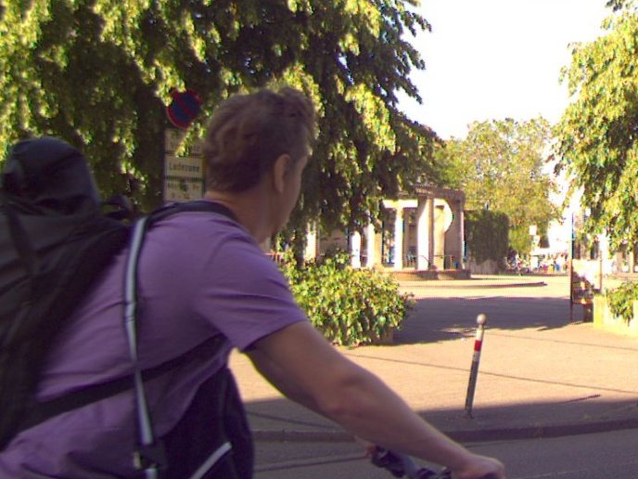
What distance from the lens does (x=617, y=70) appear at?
619 inches

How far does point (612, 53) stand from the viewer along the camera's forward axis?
615 inches

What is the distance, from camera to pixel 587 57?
17.3 metres

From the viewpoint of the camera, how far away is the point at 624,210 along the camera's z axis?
1571cm

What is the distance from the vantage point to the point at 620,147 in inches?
638

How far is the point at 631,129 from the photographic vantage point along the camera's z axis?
15.8 m

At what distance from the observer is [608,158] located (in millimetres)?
16427
